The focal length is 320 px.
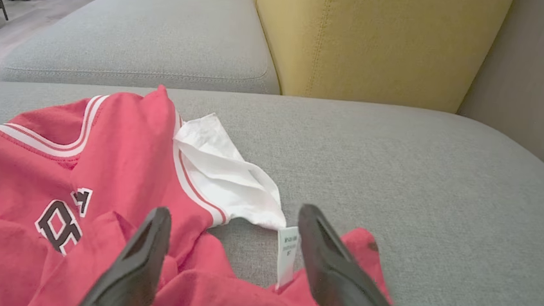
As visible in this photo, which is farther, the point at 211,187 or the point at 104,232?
the point at 211,187

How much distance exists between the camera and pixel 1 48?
155.3 centimetres

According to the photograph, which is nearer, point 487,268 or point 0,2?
point 487,268

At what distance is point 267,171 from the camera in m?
0.281

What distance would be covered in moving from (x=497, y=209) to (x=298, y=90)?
388 millimetres

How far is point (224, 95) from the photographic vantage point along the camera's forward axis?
425 millimetres

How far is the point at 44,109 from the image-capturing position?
0.256 m

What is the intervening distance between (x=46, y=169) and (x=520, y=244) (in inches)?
14.10

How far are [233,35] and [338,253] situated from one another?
73.3 cm

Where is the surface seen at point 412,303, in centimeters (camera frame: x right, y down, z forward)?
(8.7, 9.3, 19.9)

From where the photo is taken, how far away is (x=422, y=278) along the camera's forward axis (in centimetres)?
21.6

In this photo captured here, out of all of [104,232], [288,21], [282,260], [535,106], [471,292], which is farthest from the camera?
[288,21]

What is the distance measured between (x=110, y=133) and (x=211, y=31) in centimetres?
57.5

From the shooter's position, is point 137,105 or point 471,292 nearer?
point 471,292

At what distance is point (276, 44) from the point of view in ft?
2.584

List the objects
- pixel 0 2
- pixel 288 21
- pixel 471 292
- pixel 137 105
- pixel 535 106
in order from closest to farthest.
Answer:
pixel 471 292 < pixel 137 105 < pixel 535 106 < pixel 288 21 < pixel 0 2

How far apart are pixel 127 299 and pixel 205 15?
87.5 centimetres

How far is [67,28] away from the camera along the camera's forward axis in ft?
2.196

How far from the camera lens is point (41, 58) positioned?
0.559 metres

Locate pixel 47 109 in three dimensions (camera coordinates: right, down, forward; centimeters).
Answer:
(-19.3, -3.9, 25.6)

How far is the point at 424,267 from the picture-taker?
223 mm

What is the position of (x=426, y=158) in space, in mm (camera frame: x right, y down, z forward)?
(156, 7, 346)

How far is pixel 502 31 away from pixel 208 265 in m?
0.621
